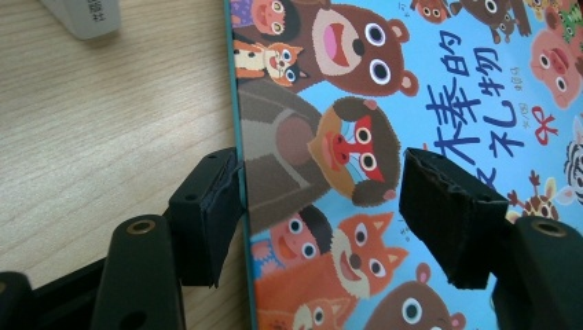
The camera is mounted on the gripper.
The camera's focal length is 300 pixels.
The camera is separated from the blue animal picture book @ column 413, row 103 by 6 in.
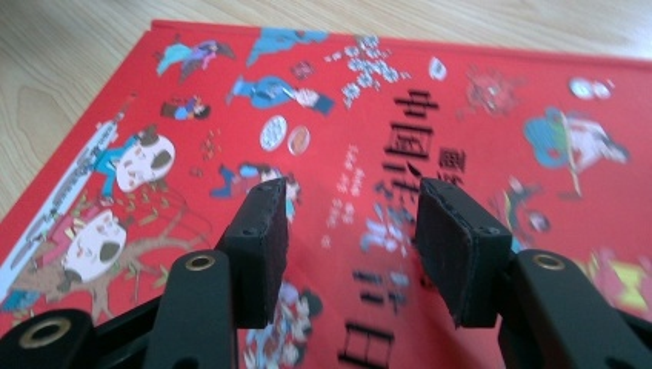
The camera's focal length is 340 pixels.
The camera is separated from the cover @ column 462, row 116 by 5 in.
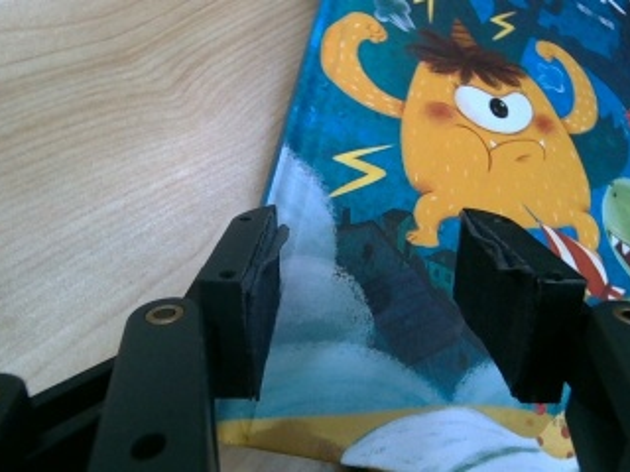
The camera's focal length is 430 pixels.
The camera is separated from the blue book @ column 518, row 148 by 6 in.
